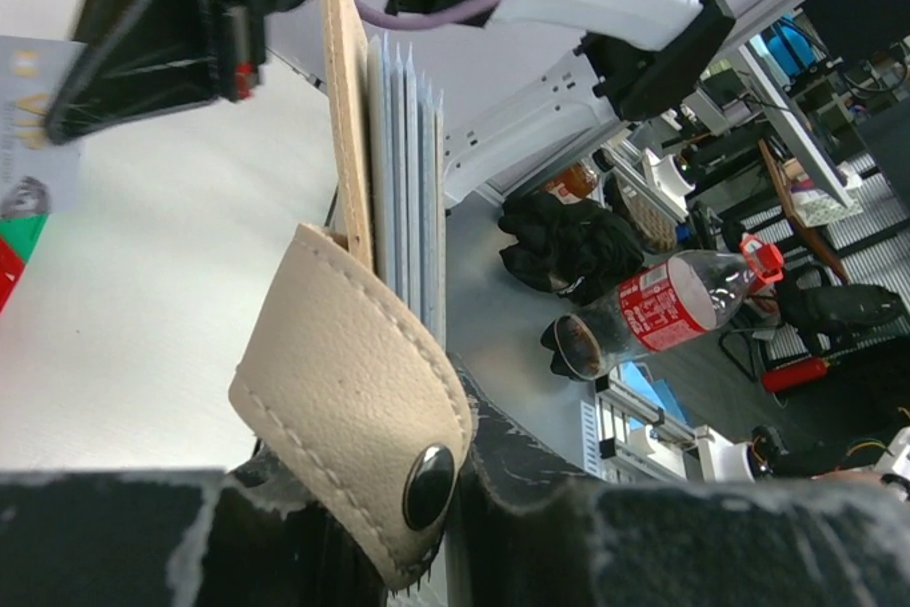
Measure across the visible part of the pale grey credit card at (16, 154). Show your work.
Physical span ≈ 7.9 cm
Endpoints: (16, 38), (16, 218)
Span in pixels = 218 - 38 = 180 px
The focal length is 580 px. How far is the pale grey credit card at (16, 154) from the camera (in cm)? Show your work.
Distance = focal length × physical span / span in pixels = 580 × 7.9 / 180 = 25.5 cm
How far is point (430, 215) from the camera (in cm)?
9.9
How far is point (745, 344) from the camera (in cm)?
415.1
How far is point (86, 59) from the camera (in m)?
0.244
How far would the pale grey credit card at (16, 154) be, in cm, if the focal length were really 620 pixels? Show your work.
Distance = focal length × physical span / span in pixels = 620 × 7.9 / 180 = 27.2 cm
